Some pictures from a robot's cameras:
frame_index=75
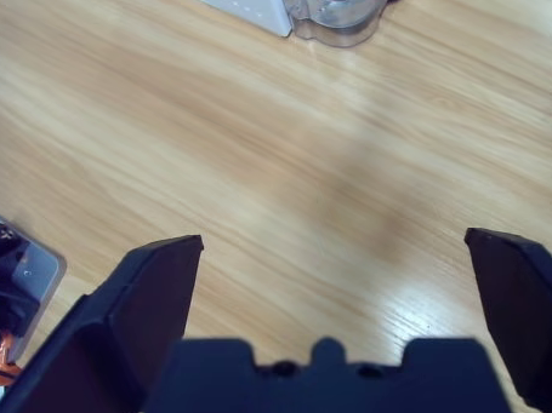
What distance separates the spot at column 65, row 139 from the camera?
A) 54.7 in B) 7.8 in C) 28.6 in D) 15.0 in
D
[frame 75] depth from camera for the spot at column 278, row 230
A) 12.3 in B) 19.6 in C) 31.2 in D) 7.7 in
A
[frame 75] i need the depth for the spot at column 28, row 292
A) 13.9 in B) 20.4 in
A
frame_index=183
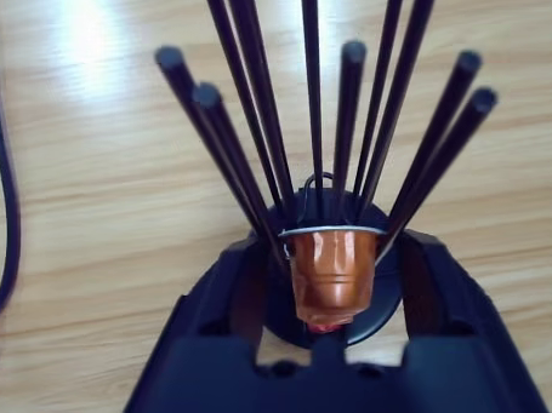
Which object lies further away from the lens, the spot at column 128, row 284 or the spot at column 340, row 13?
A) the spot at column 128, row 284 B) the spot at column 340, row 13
B
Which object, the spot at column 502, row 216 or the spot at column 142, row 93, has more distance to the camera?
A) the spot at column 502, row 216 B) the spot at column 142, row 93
B
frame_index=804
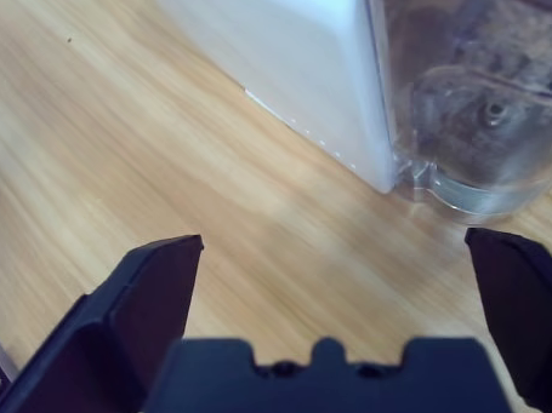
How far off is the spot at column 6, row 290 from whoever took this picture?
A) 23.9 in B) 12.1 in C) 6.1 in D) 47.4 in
B
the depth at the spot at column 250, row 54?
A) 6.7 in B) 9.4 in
A
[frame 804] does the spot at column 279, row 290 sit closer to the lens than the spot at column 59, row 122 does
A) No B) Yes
B
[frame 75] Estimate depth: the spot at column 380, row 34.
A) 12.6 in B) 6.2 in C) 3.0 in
A
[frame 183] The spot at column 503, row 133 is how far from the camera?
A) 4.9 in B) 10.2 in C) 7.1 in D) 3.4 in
B
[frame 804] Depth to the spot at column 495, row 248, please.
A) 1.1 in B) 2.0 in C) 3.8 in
C
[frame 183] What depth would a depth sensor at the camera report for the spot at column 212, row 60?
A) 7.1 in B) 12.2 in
B
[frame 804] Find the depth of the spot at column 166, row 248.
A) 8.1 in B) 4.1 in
B
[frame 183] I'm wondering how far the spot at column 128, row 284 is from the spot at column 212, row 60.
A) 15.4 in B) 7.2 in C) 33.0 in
B
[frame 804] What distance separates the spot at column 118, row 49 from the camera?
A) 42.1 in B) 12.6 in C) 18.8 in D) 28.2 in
B
